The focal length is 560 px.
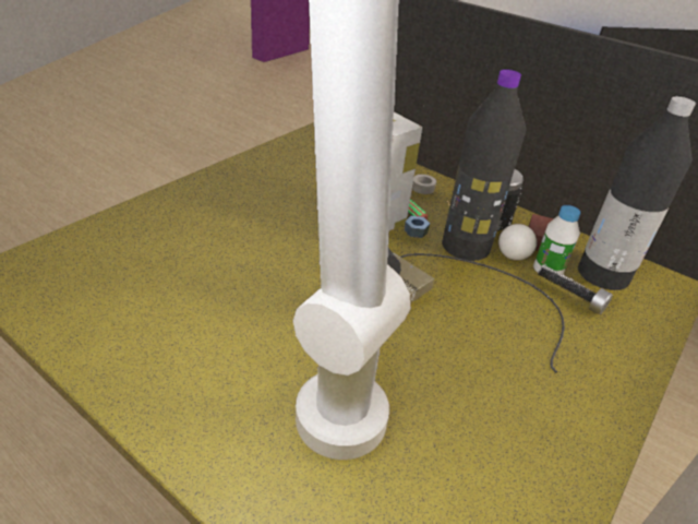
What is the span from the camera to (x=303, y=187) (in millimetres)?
1117

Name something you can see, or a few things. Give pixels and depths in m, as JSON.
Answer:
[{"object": "nut", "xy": [417, 226], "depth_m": 0.999}, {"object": "bottle", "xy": [638, 199], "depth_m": 0.830}]

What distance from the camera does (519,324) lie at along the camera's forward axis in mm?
844

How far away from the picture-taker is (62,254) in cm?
88.8

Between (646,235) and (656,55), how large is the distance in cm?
50.5

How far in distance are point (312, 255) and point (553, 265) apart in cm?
40.4

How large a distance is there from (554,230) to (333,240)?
0.54 m

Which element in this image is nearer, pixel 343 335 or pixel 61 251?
pixel 343 335

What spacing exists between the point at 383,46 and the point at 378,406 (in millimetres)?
417

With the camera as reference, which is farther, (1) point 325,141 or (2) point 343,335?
(2) point 343,335

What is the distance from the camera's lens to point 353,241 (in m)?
0.48

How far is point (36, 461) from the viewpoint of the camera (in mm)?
1409

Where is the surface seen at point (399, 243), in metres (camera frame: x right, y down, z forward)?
(0.090, -0.032, 0.987)

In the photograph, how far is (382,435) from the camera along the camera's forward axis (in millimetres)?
651

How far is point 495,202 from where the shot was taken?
897 mm

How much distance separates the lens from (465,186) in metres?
0.89

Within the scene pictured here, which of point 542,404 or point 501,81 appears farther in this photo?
point 501,81

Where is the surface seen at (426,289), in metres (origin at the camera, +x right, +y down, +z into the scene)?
(0.124, 0.044, 0.882)
